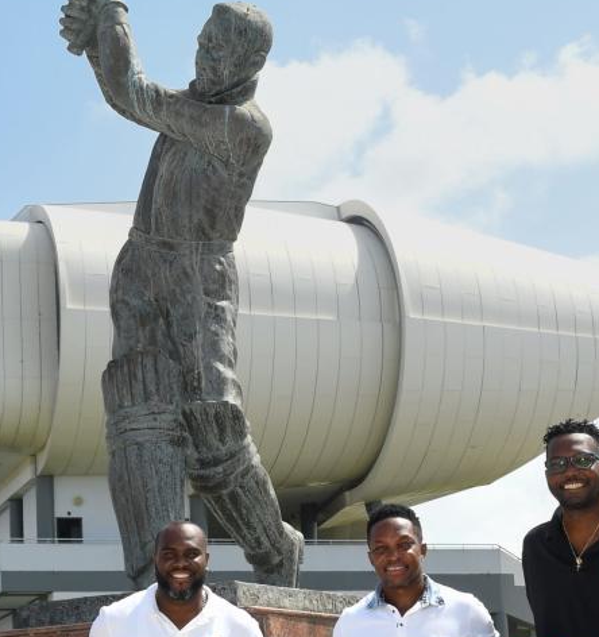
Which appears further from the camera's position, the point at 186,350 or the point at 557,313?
the point at 557,313

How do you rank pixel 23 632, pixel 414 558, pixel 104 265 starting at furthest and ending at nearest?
pixel 104 265 > pixel 23 632 > pixel 414 558

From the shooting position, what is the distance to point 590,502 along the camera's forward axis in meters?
5.08

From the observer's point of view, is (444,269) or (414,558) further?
(444,269)

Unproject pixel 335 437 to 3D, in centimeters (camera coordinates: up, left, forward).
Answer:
(-364, -109, 4915)

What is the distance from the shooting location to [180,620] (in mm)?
5081

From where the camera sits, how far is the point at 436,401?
160 ft

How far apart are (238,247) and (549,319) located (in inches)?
446

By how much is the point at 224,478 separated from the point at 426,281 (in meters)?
41.4

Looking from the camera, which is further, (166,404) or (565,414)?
(565,414)

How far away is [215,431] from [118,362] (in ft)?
1.98

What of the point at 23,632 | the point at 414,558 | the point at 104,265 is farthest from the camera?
the point at 104,265

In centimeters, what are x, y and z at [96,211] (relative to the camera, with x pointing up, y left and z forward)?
(331, 627, 4895)

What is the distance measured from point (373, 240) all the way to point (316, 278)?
11.6 ft

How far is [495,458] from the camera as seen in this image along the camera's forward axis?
2035 inches

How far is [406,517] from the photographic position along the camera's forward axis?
5187mm

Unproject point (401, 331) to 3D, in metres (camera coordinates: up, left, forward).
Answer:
(-0.38, -3.08, 48.44)

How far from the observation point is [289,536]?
800 centimetres

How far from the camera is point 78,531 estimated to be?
47963mm

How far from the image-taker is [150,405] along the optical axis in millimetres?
7714

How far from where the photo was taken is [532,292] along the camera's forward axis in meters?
50.9

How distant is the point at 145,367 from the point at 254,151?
3.87 ft

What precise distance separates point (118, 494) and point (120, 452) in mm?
200
